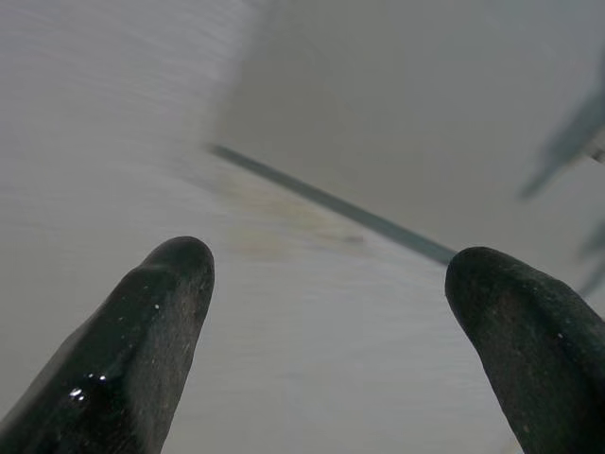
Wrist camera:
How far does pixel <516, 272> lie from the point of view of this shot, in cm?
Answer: 8 cm
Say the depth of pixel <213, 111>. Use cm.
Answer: 22 cm
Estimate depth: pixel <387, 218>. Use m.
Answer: 0.24 m
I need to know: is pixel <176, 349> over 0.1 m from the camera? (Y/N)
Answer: N
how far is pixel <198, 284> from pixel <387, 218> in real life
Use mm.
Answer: 175 mm
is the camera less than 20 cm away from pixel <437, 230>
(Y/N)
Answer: N
